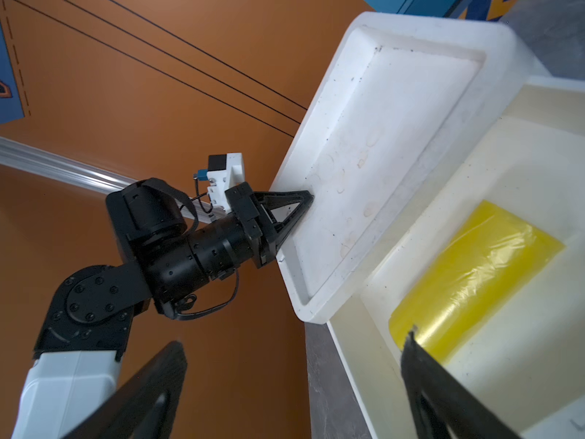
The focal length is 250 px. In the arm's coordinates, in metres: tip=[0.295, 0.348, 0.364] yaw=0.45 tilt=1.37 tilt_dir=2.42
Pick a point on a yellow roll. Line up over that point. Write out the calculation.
Yellow roll: pixel (499, 250)
Going straight down, the gripper lands at: (536, 385)
Gap right in the image ~ 0.032 m (measured parallel to the ground, though from here the point appears left of the landing spot)
Gap up in the image ~ 0.068 m
Image right, in the arm's axes = (cos(yaw), sin(yaw)) = (cos(0.45), sin(0.45)) = (0.900, 0.435)
Image up, in the arm's axes = (-sin(yaw), cos(yaw)) = (-0.435, 0.900)
Move = gap right * image right + gap up * image up = 0.032 * (0.900, 0.435) + 0.068 * (-0.435, 0.900) = (-0.001, 0.075) m
Target = tip + move = (0.295, 0.348) + (-0.001, 0.075) = (0.294, 0.423) m
Distance to move = sqrt((-0.001)**2 + 0.075**2) = 0.075 m
Lined up already (within 0.02 m)? 0.075 >= 0.02, so no
